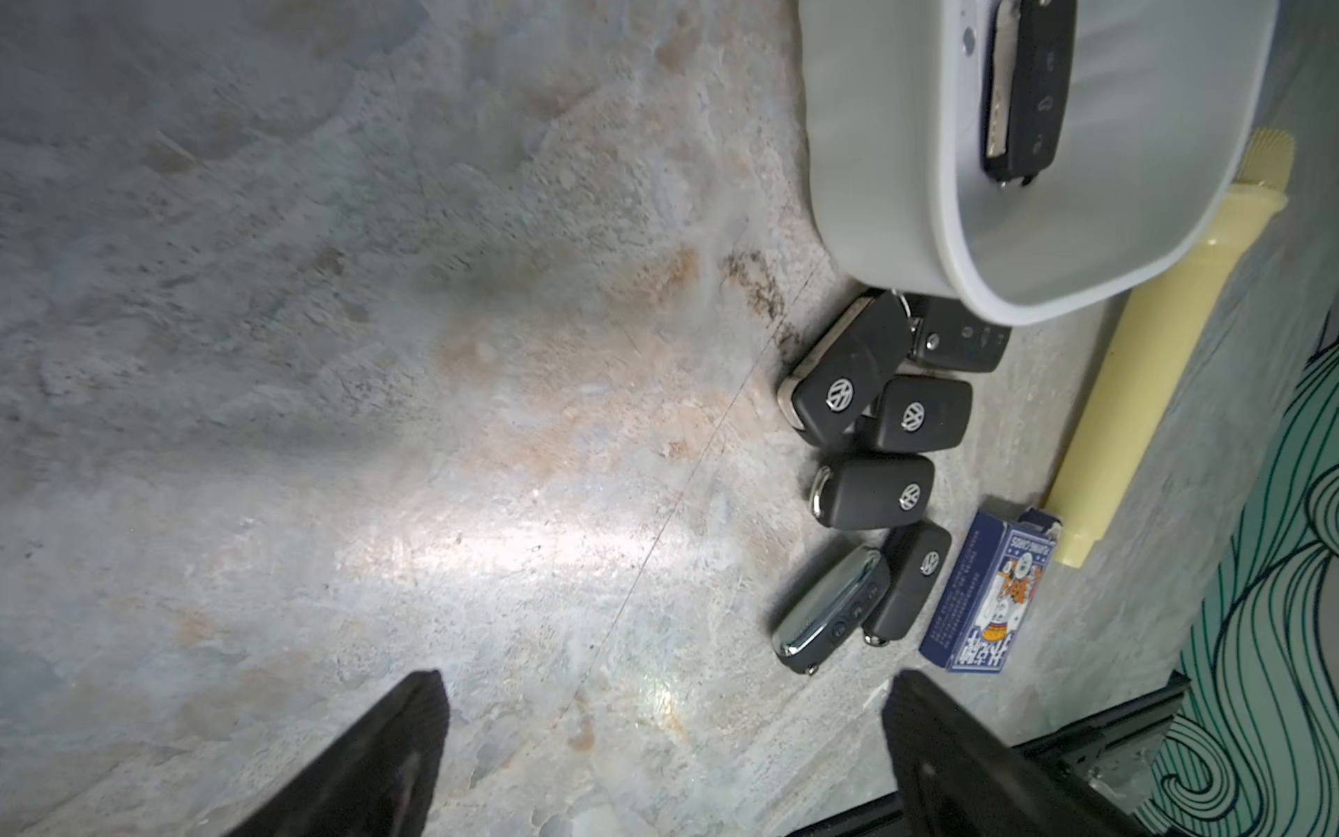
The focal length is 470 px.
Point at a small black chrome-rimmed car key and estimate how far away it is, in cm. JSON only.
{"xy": [872, 492], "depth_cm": 21.2}
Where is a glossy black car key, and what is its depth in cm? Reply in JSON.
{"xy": [834, 385], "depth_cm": 18.5}
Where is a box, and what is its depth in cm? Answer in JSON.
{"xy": [1001, 565], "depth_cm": 26.8}
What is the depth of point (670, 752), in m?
0.220
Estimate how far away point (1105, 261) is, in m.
0.169
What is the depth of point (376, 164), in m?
0.122
